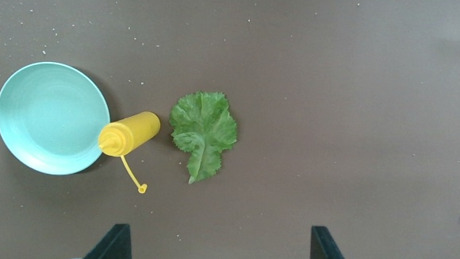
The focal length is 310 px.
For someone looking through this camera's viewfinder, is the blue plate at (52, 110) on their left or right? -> left
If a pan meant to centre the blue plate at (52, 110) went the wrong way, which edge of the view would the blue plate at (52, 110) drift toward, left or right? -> left
